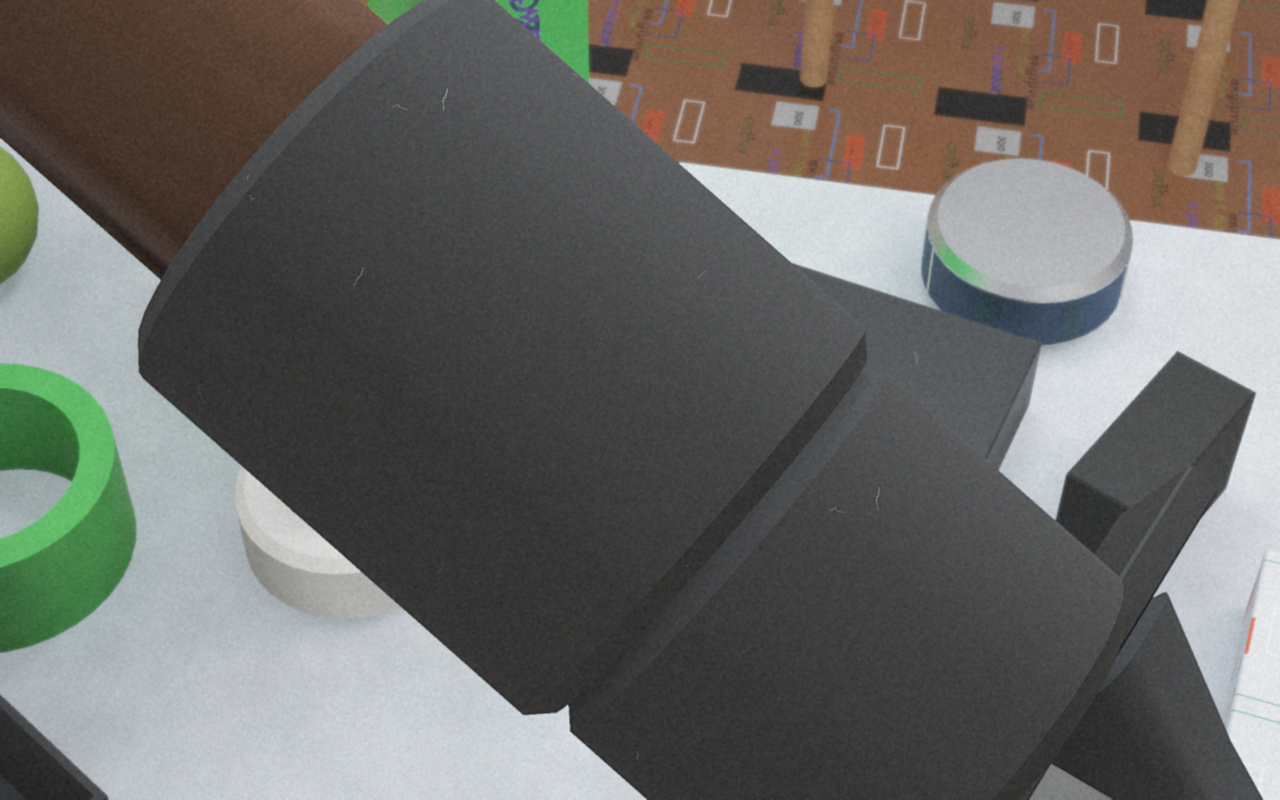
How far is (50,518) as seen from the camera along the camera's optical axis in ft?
2.559

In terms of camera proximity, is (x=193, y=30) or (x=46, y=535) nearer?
(x=193, y=30)

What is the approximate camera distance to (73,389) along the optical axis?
2.695 feet

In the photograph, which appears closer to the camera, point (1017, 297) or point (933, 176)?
point (1017, 297)

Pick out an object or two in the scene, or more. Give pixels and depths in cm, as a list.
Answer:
- can [1027, 250]: 89.1 cm

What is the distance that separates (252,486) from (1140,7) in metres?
1.714

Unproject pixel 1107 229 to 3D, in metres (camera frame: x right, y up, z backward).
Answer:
(0.192, 0.070, -0.899)

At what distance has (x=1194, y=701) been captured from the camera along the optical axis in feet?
1.037

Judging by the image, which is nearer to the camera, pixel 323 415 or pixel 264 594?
pixel 323 415

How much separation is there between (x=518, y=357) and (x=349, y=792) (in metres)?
0.515

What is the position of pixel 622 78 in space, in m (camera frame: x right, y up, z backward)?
(-0.018, 0.330, -2.239)

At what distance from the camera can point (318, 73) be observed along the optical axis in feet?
0.947

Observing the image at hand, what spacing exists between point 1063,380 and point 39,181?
1.493 feet

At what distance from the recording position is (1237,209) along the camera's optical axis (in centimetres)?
211.0

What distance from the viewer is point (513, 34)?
29.5 cm

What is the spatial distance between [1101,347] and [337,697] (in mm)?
346

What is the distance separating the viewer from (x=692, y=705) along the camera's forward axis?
0.280m

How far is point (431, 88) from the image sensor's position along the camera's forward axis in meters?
0.279
